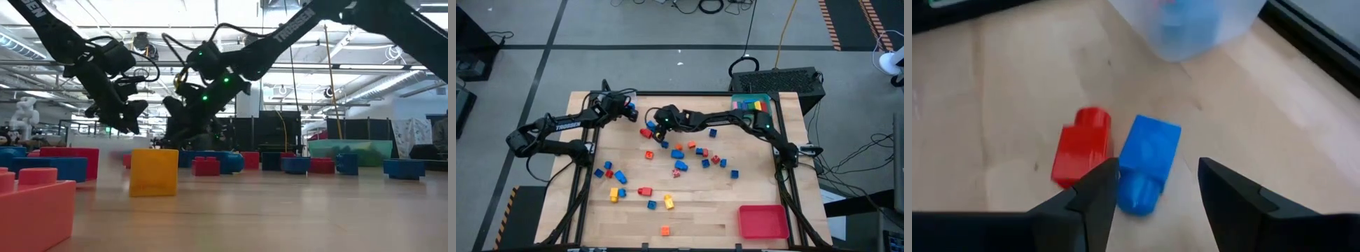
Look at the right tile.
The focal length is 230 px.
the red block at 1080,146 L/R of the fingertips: Left.
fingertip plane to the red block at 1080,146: 3.4 centimeters.
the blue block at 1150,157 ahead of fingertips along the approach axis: 2.6 centimeters.
